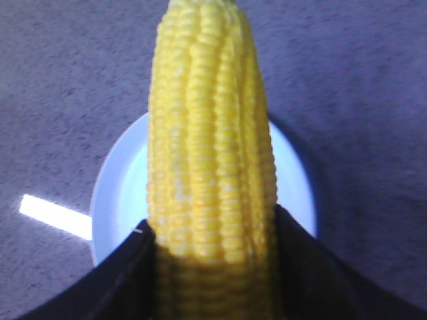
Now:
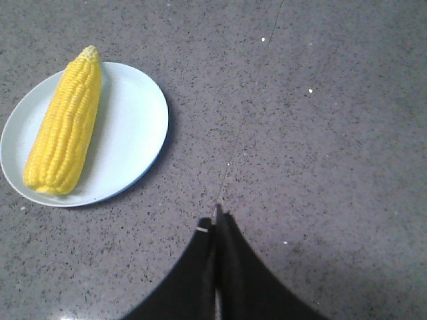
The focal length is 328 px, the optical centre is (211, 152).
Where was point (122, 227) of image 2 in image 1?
out of view
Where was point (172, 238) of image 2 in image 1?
out of view
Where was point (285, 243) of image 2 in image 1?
out of view
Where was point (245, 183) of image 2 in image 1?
out of view
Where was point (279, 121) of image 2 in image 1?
out of view
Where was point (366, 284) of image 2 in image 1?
out of view
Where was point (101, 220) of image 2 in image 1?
out of view
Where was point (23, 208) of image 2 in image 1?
out of view
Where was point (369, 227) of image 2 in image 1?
out of view
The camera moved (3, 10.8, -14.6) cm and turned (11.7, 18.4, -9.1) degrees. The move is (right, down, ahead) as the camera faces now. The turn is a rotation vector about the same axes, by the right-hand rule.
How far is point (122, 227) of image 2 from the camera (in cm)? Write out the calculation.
In image 1: out of view, so can't triangulate
Depth ≈ 32.4 cm
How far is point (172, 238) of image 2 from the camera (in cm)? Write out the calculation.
In image 1: out of view, so can't triangulate
Depth ≈ 31.4 cm
